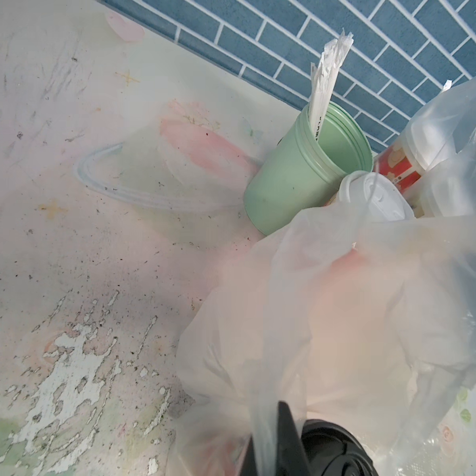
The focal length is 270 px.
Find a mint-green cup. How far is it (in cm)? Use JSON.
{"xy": [304, 169], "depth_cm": 29.7}
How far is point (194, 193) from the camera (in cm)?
36.8
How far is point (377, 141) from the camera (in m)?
0.694
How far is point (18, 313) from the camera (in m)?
0.236
